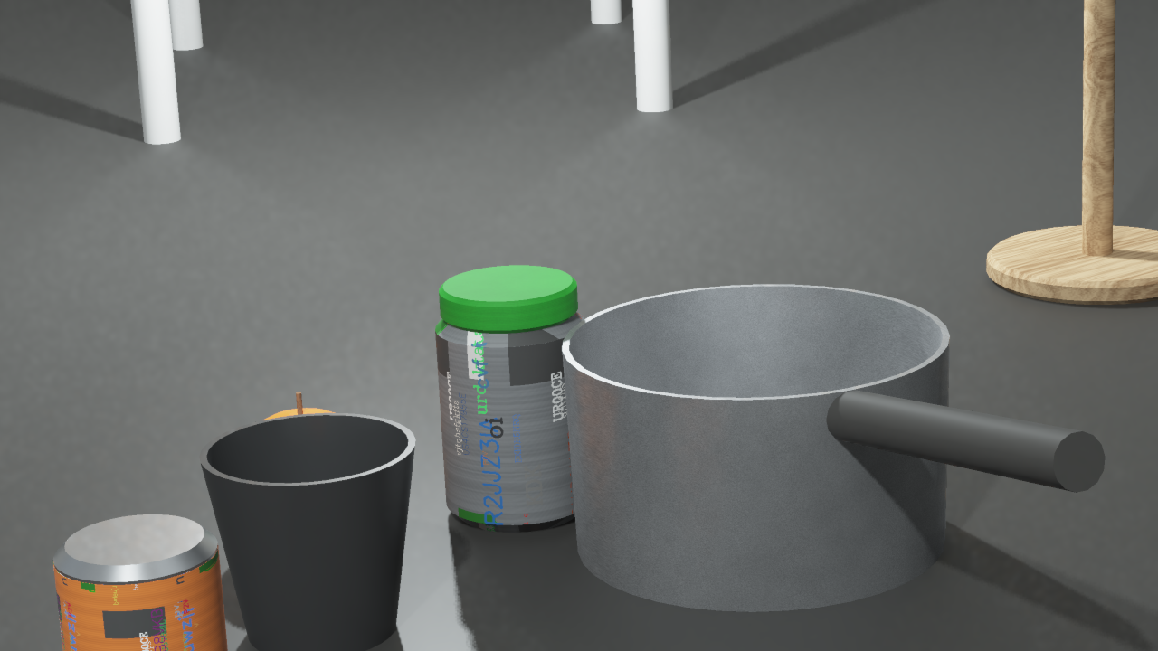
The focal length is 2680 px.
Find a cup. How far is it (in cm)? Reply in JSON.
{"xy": [317, 533], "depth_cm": 107.6}
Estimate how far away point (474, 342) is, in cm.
120.2
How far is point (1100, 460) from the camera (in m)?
0.957
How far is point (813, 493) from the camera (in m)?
1.114
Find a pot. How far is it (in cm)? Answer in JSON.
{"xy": [782, 461], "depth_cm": 110.7}
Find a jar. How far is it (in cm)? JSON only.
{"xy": [506, 396], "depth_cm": 120.4}
